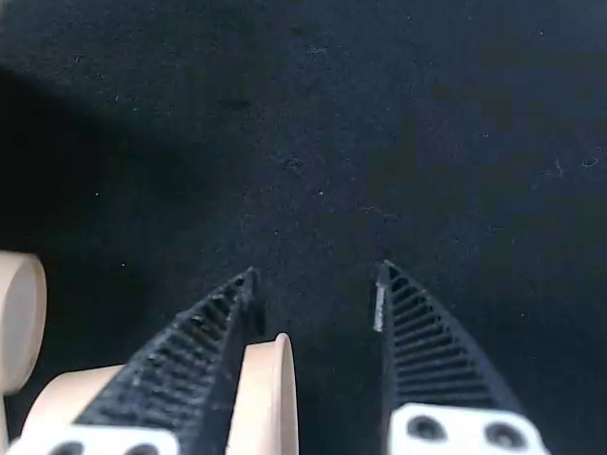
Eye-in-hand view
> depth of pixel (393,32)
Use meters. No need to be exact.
The depth is 0.31 m.
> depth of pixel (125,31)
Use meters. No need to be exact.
The depth is 0.29 m.
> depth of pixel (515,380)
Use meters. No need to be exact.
The depth is 0.22 m.
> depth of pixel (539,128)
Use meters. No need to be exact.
The depth is 0.28 m.
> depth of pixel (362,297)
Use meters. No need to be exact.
The depth is 0.23 m.
